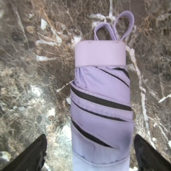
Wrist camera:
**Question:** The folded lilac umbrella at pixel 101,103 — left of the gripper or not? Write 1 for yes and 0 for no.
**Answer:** 0

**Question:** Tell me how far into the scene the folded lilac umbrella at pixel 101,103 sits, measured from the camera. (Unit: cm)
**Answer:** 8.8 centimetres.

